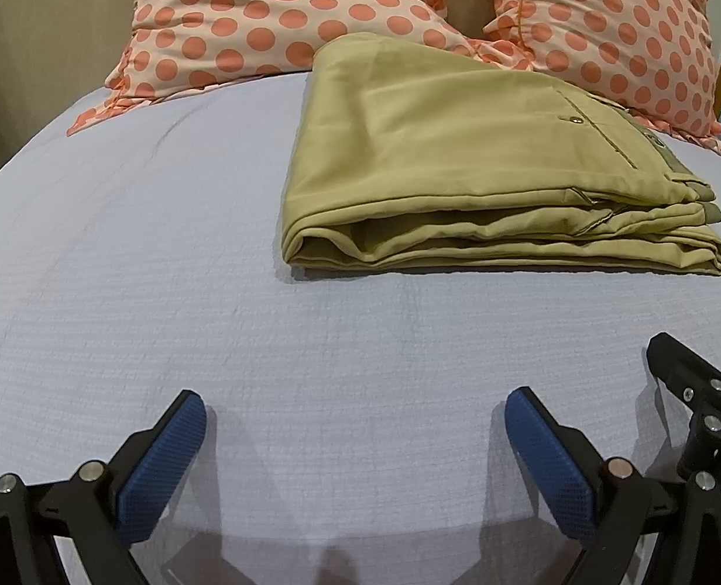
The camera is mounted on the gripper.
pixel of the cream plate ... not visible
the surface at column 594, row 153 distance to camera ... 19 centimeters
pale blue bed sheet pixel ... column 124, row 276
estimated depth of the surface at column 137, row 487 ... 6 centimeters
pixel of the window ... not in view
